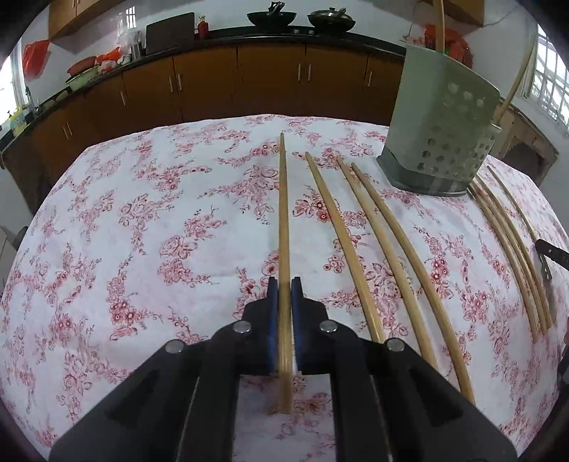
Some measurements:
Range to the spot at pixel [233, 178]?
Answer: 19.9 centimetres
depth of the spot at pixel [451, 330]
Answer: 10.8 centimetres
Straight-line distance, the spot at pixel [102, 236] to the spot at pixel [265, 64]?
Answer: 126.4 centimetres
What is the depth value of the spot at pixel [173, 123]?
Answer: 118.4 centimetres
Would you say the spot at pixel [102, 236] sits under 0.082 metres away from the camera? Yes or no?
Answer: No
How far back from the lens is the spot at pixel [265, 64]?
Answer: 97.4 centimetres
